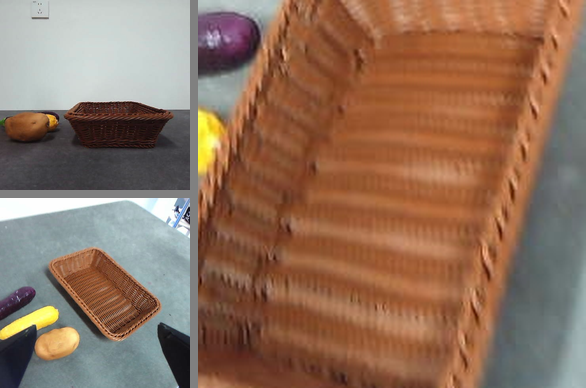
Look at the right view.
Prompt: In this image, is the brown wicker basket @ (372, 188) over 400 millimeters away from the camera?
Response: yes

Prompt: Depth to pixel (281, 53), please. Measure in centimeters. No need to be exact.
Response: 46

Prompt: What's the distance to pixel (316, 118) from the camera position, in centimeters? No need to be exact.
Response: 49

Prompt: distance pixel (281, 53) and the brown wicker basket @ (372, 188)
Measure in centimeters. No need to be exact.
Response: 10

